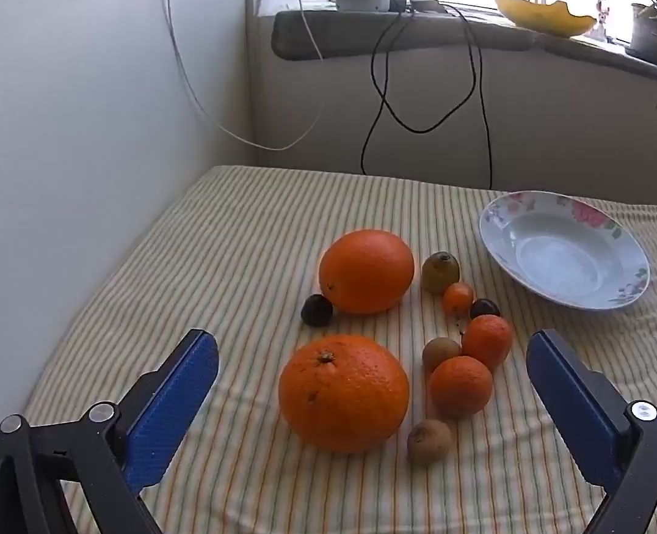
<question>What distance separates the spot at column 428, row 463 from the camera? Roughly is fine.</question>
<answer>I'd say 19 cm.</answer>
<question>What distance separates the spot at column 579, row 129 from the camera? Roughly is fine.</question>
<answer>I'd say 51 cm.</answer>
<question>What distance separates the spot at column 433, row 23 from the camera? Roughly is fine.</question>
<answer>I'd say 46 cm.</answer>
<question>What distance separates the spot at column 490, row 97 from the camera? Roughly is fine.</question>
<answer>I'd say 52 cm.</answer>
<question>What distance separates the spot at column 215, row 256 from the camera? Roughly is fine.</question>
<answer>I'd say 35 cm.</answer>
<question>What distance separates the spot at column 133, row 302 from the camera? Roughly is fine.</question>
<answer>I'd say 30 cm.</answer>
